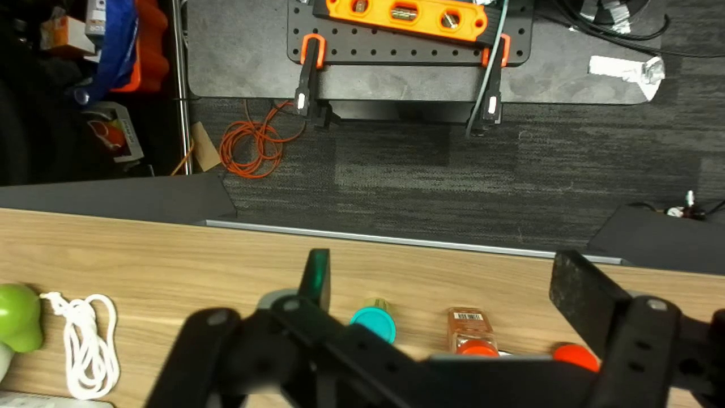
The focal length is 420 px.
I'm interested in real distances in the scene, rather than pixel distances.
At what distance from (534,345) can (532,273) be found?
0.277 feet

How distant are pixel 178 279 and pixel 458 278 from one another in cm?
35.0

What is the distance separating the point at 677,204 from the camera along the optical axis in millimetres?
1407

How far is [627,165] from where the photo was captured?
4.679 ft

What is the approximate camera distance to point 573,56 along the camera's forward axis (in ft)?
1.75

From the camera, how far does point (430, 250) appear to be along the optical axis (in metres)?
0.48

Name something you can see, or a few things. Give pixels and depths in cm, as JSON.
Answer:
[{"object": "spice bottle", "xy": [470, 327], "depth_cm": 43.3}]

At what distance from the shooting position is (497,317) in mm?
482

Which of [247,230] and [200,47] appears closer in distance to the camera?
[247,230]

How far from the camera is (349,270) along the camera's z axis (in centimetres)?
49.9

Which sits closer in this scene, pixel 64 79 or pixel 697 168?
pixel 64 79

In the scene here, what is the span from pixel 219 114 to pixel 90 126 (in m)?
0.45

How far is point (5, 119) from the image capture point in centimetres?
95.1

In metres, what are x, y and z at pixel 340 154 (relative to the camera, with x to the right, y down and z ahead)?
(-0.093, -0.199, 1.585)

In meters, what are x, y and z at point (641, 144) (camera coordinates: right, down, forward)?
(0.944, -0.211, 1.417)

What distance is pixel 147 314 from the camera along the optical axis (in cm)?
54.2

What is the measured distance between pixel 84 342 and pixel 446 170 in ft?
4.02

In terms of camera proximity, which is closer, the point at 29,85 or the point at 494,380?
the point at 494,380
